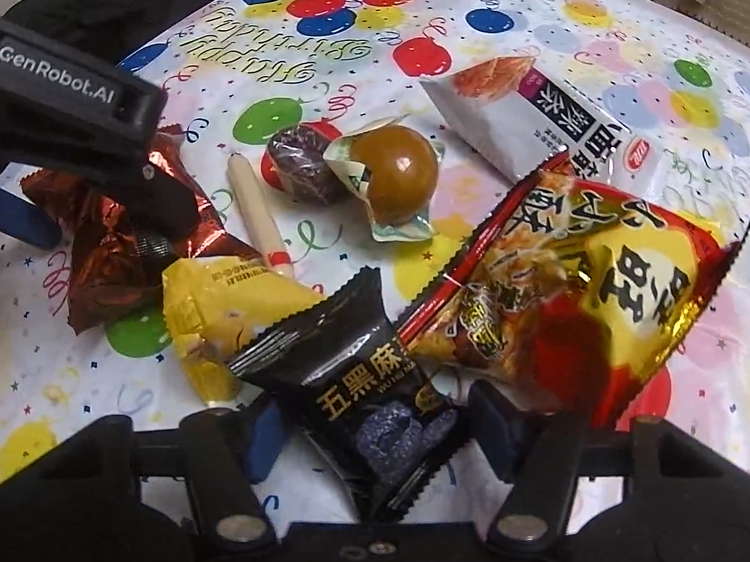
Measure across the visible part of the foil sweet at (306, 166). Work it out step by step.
Real size ~ 3.7 cm
Endpoints: (291, 127), (320, 203)
Size in pixels = sqrt((320 - 291)**2 + (203 - 127)**2) = 81 px
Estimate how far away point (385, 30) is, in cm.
30.7
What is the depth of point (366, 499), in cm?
12.5
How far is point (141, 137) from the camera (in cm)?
9.7
